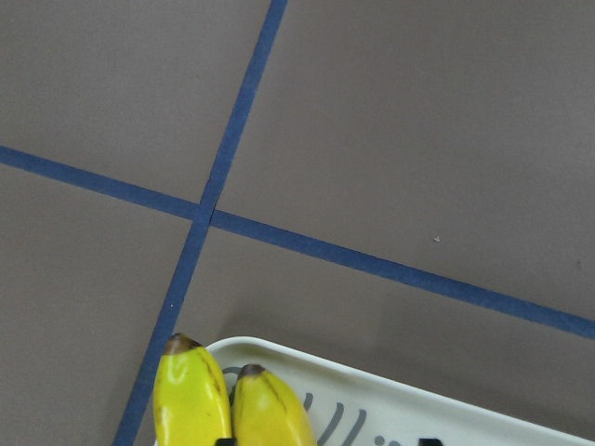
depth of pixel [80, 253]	0.237 m
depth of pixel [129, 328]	0.230 m
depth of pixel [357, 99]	0.253 m
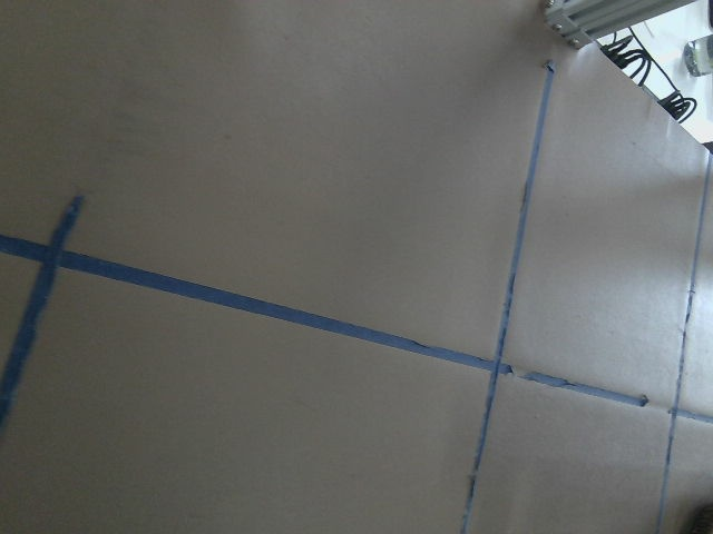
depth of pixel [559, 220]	0.578 m
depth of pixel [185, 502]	0.347 m
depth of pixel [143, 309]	0.331 m
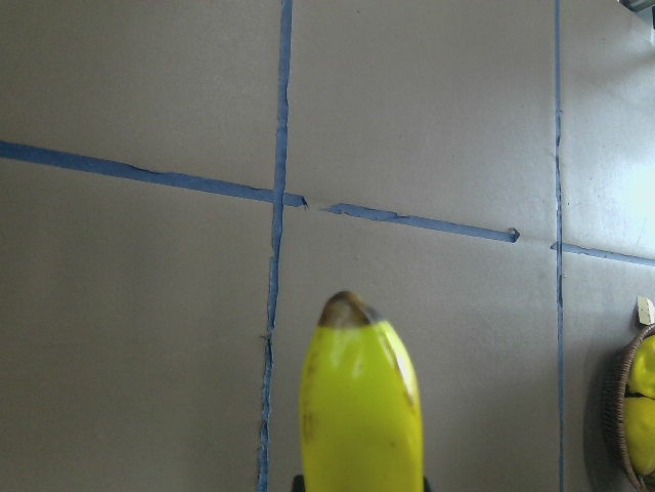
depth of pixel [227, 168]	0.355 m
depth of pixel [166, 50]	0.336 m
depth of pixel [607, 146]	0.676 m
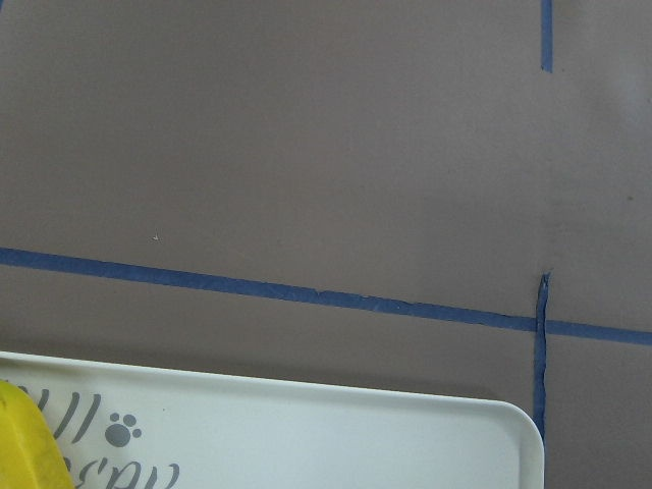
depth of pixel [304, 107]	0.337 m
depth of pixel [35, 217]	0.291 m
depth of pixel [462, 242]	0.343 m
